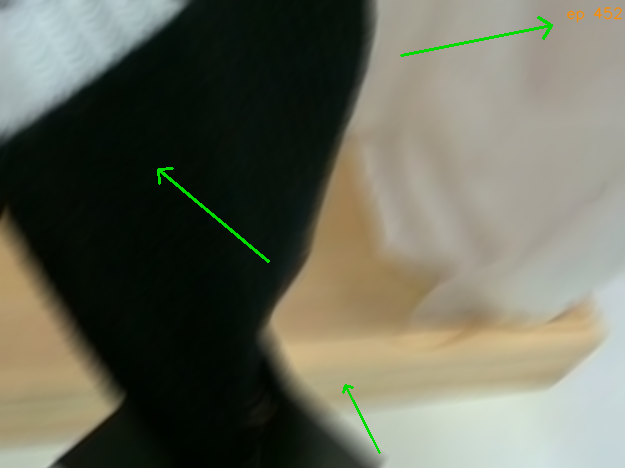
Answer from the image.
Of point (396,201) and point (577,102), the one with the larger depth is point (396,201).
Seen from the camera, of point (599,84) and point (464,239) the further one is point (464,239).
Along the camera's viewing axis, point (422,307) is 477mm out.
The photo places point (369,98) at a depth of 528mm.
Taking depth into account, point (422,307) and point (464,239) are 46mm apart.
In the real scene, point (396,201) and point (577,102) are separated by 132mm, point to point.
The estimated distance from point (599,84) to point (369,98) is 155mm.
